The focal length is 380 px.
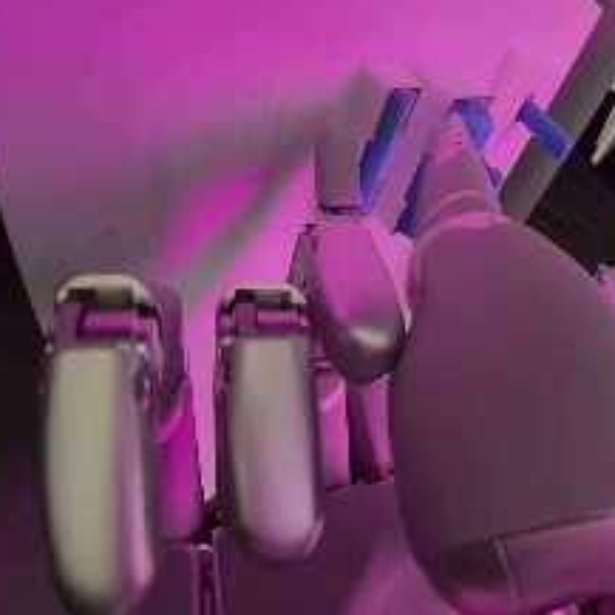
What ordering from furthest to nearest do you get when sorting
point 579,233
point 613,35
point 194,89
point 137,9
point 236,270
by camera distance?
point 579,233
point 613,35
point 236,270
point 194,89
point 137,9

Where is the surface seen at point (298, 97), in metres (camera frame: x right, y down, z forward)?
(-0.004, -0.051, 0.111)

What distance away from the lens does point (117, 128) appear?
0.08 metres

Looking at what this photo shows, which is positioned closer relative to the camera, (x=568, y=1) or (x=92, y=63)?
(x=92, y=63)

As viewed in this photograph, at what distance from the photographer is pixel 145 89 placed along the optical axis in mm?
81

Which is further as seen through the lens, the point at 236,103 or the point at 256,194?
the point at 256,194

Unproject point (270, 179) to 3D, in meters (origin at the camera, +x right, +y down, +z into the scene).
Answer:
(-0.013, -0.035, 0.129)

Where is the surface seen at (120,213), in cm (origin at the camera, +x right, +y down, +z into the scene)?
(-5.2, -1.9, 9.9)

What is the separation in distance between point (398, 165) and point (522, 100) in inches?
5.71

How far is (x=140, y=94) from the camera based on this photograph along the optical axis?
0.265 feet

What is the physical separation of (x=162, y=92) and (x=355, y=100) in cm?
7.0

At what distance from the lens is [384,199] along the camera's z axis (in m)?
0.16

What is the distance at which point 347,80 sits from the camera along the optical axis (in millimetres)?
118

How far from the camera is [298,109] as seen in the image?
115 millimetres

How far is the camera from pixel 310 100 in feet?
0.38

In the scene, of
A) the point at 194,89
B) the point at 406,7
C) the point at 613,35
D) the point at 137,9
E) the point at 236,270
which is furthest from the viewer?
the point at 613,35

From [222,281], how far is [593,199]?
2.45 metres

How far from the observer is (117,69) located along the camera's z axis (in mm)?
73

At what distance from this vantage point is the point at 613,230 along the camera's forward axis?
169.3 centimetres

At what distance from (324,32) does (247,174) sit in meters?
0.04

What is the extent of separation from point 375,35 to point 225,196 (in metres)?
0.07

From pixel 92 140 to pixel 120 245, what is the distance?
30 mm
